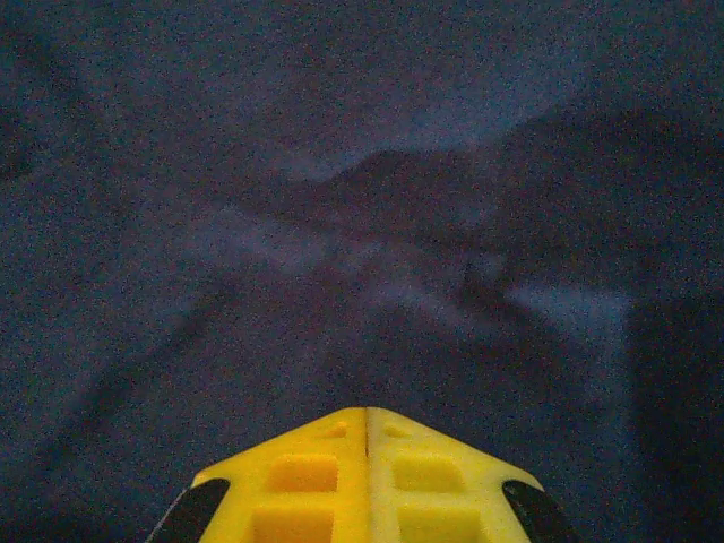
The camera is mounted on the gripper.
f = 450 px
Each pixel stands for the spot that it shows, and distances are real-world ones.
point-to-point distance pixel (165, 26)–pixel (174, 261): 62 mm.
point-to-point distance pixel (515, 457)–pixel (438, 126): 85 mm.
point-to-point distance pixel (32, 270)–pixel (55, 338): 21 mm.
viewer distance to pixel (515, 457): 112 mm.
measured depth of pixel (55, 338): 127 mm.
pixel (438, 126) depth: 108 mm.
